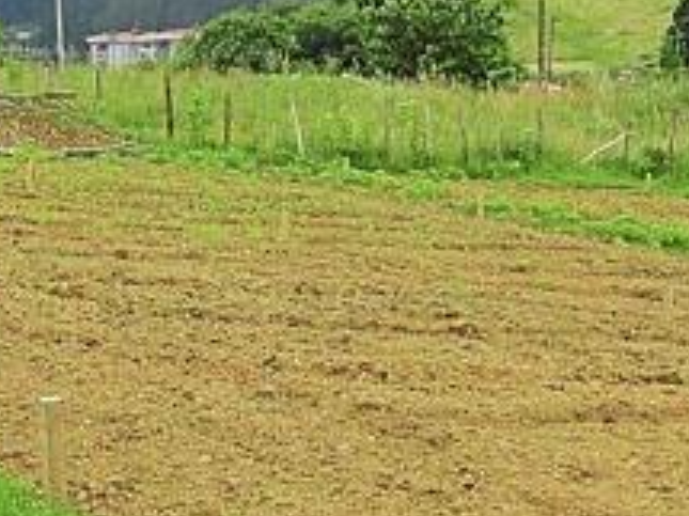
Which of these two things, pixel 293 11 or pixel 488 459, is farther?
pixel 293 11

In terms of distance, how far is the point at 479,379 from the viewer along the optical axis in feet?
30.7

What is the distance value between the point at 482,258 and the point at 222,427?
281 inches

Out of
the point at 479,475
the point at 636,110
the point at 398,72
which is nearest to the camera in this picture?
the point at 479,475

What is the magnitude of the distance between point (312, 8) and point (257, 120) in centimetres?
4622

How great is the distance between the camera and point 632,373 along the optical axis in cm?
991

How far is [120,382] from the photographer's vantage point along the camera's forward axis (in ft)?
27.6

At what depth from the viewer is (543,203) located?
20028 mm

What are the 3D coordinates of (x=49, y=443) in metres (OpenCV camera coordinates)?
(-1.06, 0.67, 6.45)

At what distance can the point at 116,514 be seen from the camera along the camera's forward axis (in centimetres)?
627

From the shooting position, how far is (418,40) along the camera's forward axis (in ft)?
146

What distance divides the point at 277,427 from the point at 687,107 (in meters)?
25.6

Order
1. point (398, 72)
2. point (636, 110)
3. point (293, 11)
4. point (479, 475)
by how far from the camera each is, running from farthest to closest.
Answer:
point (293, 11)
point (398, 72)
point (636, 110)
point (479, 475)

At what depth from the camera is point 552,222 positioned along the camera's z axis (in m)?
17.9

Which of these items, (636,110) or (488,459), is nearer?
(488,459)

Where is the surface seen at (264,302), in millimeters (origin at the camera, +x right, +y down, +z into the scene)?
(-507, 284, 11363)

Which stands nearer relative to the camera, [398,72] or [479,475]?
[479,475]

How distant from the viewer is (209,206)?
16.8m

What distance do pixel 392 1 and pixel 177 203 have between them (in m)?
29.1

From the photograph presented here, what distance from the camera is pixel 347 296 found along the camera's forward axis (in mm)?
11905

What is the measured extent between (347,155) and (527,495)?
17.8 metres

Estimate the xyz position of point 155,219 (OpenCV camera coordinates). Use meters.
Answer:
(-1.61, -0.33, 15.34)

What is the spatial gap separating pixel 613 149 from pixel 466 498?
1955 cm
